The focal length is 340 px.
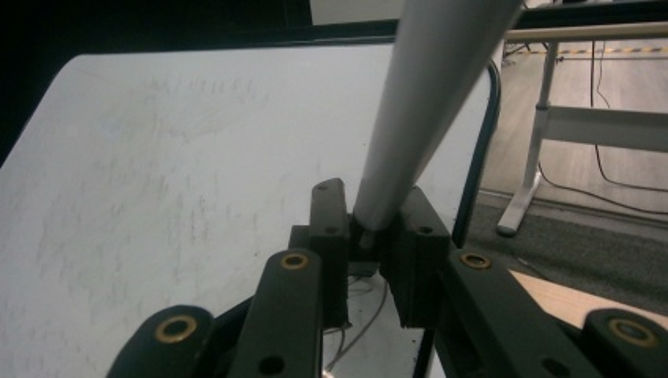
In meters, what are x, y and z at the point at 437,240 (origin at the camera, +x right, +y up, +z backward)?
(0.022, -0.011, -0.073)

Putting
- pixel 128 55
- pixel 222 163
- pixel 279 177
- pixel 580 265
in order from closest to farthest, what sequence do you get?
pixel 279 177 < pixel 222 163 < pixel 128 55 < pixel 580 265

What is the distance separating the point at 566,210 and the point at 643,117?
15.73 inches

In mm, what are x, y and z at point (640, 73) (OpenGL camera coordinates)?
(1617, 608, -1793)

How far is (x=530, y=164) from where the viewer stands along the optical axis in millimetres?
1429

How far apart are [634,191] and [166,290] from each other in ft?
5.59

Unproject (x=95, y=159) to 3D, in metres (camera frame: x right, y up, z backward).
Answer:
(-0.164, 0.020, -0.235)

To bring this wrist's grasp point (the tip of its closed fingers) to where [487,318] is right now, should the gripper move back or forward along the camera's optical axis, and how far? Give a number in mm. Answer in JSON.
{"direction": "back", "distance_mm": 58}

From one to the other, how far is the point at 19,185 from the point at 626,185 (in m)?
1.78

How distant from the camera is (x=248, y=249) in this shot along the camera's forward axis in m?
0.15

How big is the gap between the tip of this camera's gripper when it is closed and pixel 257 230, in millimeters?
55

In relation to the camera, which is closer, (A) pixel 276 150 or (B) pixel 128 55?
(A) pixel 276 150

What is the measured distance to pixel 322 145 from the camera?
148mm

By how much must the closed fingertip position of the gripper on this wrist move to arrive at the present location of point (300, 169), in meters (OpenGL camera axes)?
(-0.023, 0.015, -0.036)

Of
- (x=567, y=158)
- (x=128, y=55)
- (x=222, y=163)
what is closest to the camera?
(x=222, y=163)

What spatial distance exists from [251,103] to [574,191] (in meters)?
1.58

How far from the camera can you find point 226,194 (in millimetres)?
164

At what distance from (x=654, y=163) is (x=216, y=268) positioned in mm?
1893

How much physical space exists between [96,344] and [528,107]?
8.114 ft

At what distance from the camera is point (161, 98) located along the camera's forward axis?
8.75 inches

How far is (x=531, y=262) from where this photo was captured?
3.826 ft

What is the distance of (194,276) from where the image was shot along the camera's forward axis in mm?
155

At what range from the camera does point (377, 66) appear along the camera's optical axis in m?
0.15

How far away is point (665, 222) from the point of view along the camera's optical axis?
117.3 cm

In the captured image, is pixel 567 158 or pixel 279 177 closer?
pixel 279 177

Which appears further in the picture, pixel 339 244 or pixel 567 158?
pixel 567 158

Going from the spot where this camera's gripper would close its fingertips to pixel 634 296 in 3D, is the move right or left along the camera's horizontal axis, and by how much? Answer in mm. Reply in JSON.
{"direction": "right", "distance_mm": 870}
